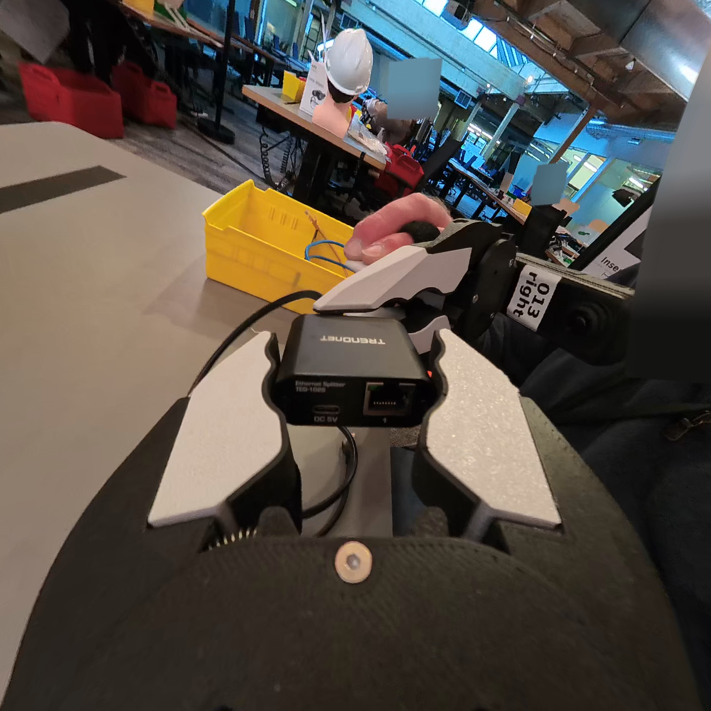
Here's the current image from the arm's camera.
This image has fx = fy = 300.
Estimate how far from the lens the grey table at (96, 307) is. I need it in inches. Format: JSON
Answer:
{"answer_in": 13.9}
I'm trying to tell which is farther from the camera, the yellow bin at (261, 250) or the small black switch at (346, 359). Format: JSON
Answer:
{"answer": "yellow bin"}
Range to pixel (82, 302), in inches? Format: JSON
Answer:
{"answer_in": 13.8}
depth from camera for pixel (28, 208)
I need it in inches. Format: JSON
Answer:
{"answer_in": 16.4}
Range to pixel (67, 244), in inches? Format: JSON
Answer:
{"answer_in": 15.8}
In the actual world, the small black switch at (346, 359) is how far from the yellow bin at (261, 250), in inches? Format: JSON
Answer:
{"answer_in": 14.8}
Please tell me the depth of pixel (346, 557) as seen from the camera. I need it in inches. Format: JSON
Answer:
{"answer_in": 2.0}
